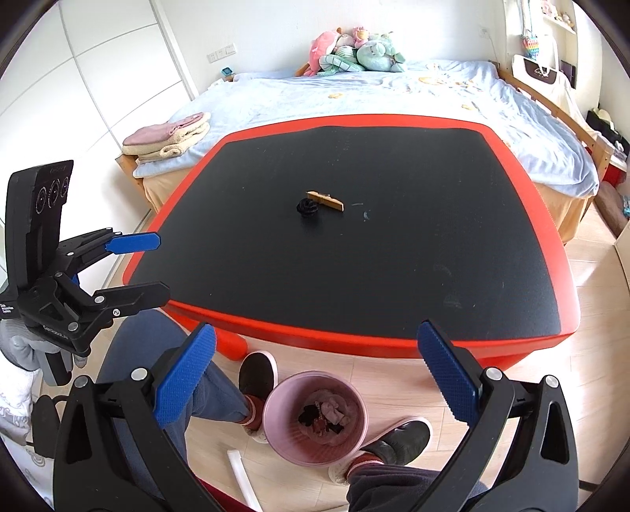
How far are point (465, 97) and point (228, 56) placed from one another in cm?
161.2

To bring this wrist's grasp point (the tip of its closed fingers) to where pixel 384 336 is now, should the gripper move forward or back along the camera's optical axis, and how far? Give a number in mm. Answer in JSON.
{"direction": "forward", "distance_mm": 81}

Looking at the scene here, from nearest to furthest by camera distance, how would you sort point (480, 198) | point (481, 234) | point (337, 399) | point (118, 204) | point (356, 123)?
point (481, 234), point (480, 198), point (356, 123), point (337, 399), point (118, 204)

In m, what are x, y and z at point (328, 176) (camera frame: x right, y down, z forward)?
(0.021, -0.126, 0.374)

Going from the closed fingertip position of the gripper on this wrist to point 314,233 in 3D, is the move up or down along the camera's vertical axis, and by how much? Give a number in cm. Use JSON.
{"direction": "up", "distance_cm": 6.4}

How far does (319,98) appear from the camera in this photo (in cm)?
82.4

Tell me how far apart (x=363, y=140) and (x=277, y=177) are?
0.182m

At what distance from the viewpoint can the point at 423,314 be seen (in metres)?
0.213

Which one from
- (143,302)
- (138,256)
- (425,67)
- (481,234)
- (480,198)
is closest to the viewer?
(143,302)

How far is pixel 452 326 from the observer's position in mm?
197

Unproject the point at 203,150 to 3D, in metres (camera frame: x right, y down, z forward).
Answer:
(-0.380, -0.356, 0.706)

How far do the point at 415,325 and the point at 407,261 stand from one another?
0.074 m

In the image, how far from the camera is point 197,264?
1.052 ft

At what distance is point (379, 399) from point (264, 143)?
0.705m

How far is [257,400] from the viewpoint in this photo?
20.19 inches

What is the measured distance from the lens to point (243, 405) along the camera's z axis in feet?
1.385

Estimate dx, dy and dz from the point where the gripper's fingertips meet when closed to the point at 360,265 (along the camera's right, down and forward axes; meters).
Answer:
(0.049, -0.025, 0.134)

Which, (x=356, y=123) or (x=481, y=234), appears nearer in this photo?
(x=481, y=234)

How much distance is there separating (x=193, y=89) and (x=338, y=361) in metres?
2.183

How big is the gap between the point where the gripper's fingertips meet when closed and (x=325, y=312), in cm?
11.2

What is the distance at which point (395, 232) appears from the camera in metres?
0.279

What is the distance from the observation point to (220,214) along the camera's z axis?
377mm

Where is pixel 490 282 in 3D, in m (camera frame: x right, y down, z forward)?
(0.189, 0.029, 0.211)

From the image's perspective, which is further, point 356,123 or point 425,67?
point 425,67

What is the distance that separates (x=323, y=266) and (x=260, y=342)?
550 millimetres

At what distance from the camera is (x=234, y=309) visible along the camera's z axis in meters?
0.262

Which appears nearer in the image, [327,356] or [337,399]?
[337,399]
